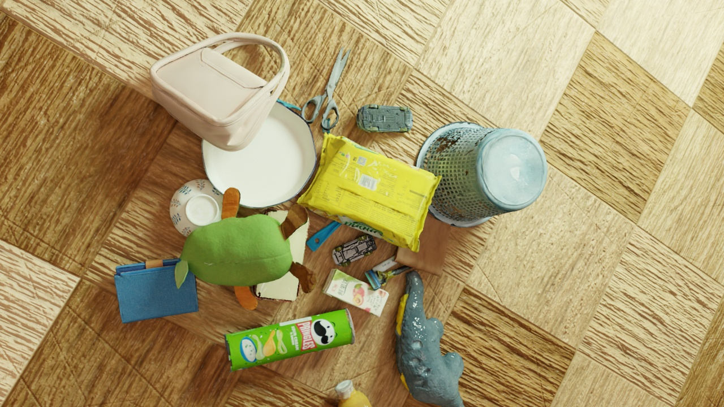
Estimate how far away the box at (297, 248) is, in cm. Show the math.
Edges: (286, 210), (271, 299)
True size ≈ 16.8 cm
Size in the image = √((286 - 271)² + (299 - 210)²) = 90 px
Focal length ≈ 520 px
Distance = focal length · true size / size in the image = 520 · 16.8 / 90 = 97.1 cm
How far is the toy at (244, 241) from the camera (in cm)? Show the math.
Edges: (174, 275), (314, 275)
True size ≈ 23.9 cm
Size in the image = 314 - 174 = 140 px
Distance = focal length · true size / size in the image = 520 · 23.9 / 140 = 88.8 cm
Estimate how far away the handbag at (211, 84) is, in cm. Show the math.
Edges: (150, 75), (289, 75)
True size ≈ 24.5 cm
Size in the image = 289 - 150 = 139 px
Distance = focal length · true size / size in the image = 520 · 24.5 / 139 = 91.7 cm
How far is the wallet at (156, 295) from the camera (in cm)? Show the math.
Edges: (116, 295), (195, 282)
True size ≈ 14.3 cm
Size in the image = √((195 - 116)² + (295 - 282)²) = 80 px
Distance = focal length · true size / size in the image = 520 · 14.3 / 80 = 93.0 cm
